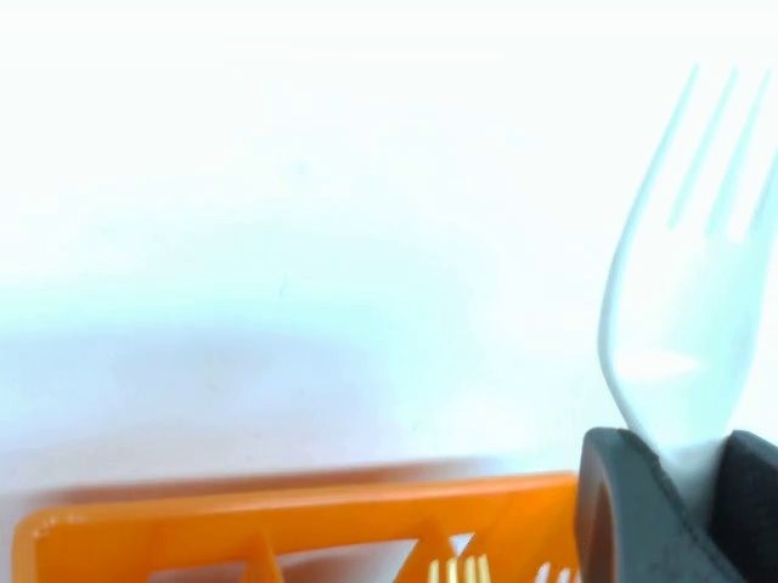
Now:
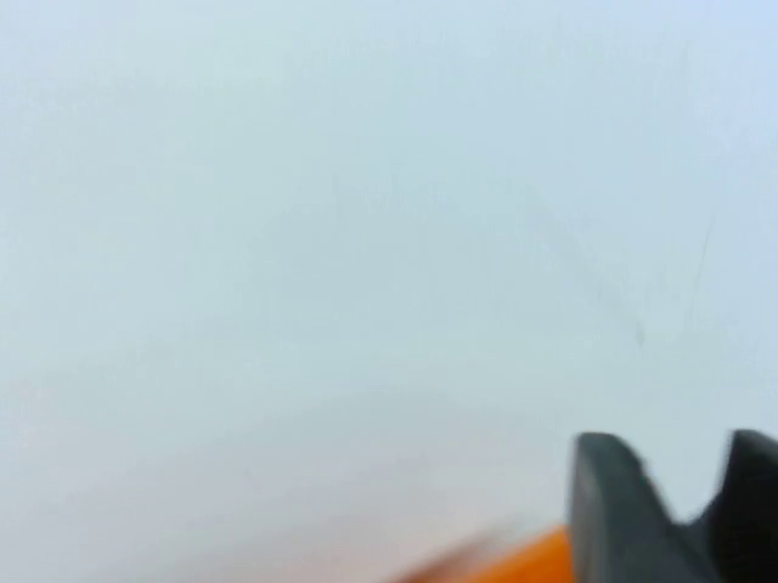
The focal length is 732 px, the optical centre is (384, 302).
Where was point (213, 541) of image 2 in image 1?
[195, 345]
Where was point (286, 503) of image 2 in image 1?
[284, 339]
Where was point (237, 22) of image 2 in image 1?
out of view
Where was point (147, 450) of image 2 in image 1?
[161, 217]
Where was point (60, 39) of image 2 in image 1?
out of view
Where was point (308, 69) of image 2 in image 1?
out of view
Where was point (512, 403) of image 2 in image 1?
[540, 336]
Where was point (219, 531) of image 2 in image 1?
[206, 338]
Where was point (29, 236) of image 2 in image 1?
out of view
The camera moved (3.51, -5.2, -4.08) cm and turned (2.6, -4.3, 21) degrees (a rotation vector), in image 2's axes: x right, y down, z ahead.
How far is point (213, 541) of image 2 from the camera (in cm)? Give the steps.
Match in image 1: (195, 345)
Lens distortion: small
With the camera's turn undone = (195, 345) rotated by (-2.6, 4.3, -21) degrees = (284, 431)
Parallax in y = 431 − 541 = -110 px
Pixels from centre = 431 − 302 = 129 px
Depth = (focal length × move down − pixels from centre × move ahead) / parallax = (732 × (-5.2) − 129 × (-4.08)) / (-110) = (-3806.4 − (-526.32)) / (-110) = -3280.08 / (-110) = 29.8 cm
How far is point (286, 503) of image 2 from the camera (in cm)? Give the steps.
Match in image 1: (284, 339)
Lens distortion: small
With the camera's turn undone = (284, 339) rotated by (-2.6, 4.3, -21) degrees = (364, 395)
Parallax in y = 395 − 503 = -108 px
Pixels from centre = 395 − 302 = 93 px
Depth = (focal length × move down − pixels from centre × move ahead) / parallax = (732 × (-5.2) − 93 × (-4.08)) / (-108) = (-3806.4 − (-379.44)) / (-108) = -3426.96 / (-108) = 31.7 cm
